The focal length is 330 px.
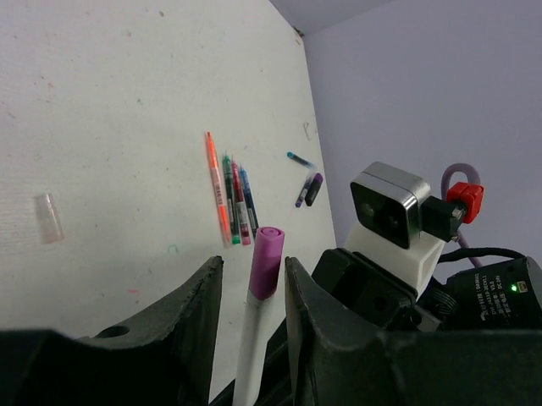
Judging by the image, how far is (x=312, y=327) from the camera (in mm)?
73

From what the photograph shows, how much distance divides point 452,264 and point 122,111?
0.75 m

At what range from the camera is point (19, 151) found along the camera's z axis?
217 mm

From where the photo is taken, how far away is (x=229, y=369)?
376 mm

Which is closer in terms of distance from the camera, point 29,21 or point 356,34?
point 29,21

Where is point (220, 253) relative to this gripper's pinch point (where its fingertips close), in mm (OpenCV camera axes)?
(-59, 33, 250)

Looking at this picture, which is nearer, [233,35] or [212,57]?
[212,57]

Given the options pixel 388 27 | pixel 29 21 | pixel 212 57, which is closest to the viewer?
pixel 29 21

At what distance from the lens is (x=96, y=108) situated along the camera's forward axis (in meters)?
0.28

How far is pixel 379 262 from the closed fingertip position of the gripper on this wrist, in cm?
9.6

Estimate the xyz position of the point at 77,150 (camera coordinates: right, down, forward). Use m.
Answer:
(-0.154, -0.043, 0.254)

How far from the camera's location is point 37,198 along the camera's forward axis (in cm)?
22.3

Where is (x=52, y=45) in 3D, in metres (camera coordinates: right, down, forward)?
(-0.171, -0.123, 0.249)

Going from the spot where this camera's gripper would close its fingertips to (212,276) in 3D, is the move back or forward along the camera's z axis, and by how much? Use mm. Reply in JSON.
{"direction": "back", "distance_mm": 35}

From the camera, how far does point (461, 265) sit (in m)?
0.75

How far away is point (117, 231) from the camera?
27.5cm

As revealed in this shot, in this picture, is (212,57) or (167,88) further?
(212,57)

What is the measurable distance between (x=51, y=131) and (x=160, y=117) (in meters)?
0.12

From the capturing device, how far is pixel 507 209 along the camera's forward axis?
709 mm

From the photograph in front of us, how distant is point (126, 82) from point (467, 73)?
0.74m

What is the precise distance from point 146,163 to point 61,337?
11.92 inches

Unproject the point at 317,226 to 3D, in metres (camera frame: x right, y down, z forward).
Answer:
(0.089, 0.045, 0.718)

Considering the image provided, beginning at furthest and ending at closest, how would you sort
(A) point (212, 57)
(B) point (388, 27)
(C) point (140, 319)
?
1. (B) point (388, 27)
2. (A) point (212, 57)
3. (C) point (140, 319)

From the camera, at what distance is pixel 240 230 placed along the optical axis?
0.44 meters

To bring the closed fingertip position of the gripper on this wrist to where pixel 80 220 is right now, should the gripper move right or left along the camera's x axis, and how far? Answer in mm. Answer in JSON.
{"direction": "left", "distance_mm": 140}

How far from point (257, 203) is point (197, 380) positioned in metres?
0.42

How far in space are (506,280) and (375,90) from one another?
2.335 feet
